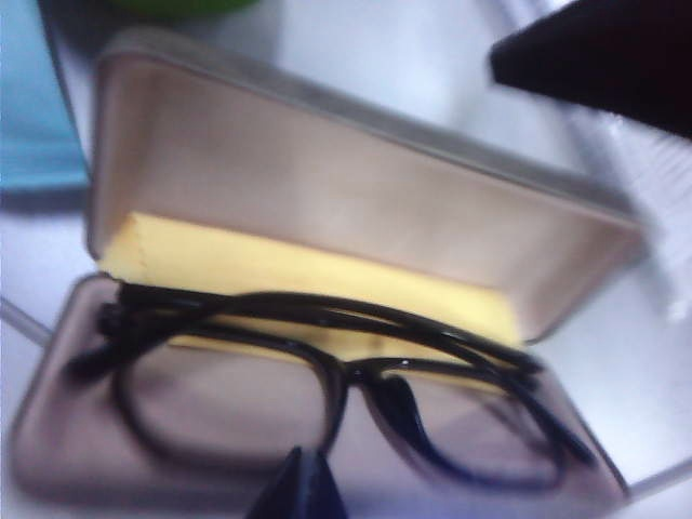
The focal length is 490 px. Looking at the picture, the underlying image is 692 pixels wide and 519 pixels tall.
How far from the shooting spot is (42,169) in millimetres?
122

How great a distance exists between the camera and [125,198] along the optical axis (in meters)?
0.14

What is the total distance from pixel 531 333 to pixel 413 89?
0.11m

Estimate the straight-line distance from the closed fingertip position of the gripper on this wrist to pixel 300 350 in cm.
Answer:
7.1

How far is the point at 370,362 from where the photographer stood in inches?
6.73

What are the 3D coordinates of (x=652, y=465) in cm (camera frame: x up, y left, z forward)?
(-9.0, -13.0, 21.6)

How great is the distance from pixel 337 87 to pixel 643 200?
153mm

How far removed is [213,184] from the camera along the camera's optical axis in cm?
14.7

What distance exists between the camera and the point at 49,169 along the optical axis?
122 mm

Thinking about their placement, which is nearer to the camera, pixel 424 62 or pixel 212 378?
pixel 212 378

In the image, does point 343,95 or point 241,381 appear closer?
point 241,381

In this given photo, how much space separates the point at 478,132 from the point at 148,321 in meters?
0.15

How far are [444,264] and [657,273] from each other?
120 mm

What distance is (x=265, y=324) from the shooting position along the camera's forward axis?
0.16m

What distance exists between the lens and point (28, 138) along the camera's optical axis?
0.12 m

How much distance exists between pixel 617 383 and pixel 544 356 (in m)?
0.04

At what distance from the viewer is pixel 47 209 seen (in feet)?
0.46

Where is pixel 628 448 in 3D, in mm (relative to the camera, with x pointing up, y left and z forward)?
(-81, -118, 212)

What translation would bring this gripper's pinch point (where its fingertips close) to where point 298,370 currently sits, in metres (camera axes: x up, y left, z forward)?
(0.002, 0.009, 0.068)

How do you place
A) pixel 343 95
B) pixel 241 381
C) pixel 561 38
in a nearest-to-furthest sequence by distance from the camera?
pixel 561 38 < pixel 241 381 < pixel 343 95

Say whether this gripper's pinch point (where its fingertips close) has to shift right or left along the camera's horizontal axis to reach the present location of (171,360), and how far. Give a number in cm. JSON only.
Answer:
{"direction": "left", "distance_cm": 4.6}

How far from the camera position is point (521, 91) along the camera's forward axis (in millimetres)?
150

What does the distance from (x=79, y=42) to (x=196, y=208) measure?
6.2 centimetres

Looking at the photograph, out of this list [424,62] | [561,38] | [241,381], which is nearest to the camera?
[561,38]

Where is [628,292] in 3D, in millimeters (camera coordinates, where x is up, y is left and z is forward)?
(-14, -125, 225)

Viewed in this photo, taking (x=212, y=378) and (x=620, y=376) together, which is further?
(x=620, y=376)

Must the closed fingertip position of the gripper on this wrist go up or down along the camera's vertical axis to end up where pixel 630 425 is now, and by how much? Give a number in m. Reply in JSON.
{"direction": "down", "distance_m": 0.034}
